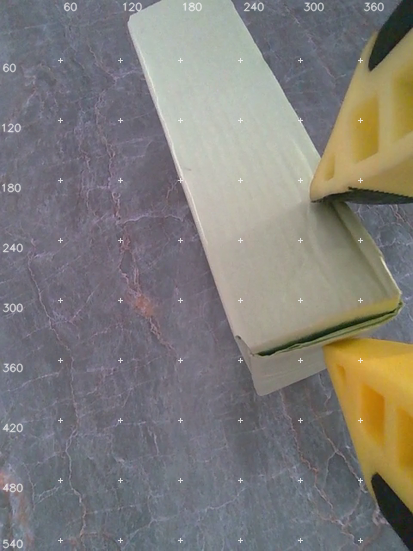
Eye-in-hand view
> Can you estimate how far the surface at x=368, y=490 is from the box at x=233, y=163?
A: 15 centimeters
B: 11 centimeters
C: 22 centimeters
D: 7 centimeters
A
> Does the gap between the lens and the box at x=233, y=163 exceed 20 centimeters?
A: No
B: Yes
A
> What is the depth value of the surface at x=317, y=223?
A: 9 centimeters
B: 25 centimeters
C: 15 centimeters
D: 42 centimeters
A
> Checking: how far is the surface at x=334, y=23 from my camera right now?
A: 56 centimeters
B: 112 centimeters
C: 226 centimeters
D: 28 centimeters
D
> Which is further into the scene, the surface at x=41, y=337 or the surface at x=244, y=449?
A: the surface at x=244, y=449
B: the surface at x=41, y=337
B
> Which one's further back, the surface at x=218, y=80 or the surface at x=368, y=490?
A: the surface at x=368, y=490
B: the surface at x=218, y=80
A
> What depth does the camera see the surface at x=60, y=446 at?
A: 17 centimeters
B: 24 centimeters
A
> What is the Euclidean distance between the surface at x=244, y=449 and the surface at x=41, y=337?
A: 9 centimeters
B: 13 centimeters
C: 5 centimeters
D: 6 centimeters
B
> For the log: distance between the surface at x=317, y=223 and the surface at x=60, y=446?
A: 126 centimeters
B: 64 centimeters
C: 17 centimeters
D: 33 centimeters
C
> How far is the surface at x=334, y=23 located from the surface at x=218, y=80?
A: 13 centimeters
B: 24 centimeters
B
